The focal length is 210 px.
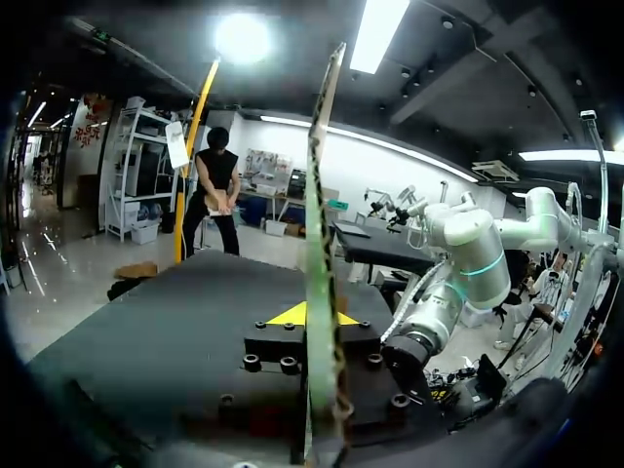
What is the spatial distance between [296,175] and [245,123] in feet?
6.89

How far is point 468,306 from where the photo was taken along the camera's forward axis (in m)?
1.79

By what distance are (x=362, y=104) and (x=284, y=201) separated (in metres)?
2.89

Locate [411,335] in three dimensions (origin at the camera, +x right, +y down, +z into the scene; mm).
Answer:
(157, 172, 271)

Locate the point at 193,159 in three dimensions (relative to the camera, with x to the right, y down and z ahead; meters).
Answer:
(-2.273, -1.316, 3.268)

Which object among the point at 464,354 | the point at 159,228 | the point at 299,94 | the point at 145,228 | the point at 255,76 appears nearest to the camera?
the point at 464,354

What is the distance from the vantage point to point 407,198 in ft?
7.19

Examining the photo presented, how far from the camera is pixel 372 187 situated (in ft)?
15.61

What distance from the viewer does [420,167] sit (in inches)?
185.83

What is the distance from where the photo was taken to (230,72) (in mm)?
3007

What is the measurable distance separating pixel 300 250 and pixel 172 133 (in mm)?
2904

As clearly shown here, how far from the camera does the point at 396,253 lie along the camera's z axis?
1.35 meters

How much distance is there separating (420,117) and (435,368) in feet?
15.38

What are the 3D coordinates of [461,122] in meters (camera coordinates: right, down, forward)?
(3.153, -2.273, 3.108)

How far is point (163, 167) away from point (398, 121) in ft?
15.60

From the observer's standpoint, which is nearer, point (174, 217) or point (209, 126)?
point (174, 217)

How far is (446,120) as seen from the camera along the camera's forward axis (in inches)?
131.46

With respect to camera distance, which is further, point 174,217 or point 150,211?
point 174,217

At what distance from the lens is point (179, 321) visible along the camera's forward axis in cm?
32.0

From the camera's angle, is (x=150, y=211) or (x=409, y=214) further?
(x=150, y=211)

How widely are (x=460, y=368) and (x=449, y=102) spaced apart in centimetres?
401.5

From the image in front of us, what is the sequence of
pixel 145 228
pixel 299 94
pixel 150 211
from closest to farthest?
pixel 145 228 → pixel 150 211 → pixel 299 94

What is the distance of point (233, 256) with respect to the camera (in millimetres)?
716
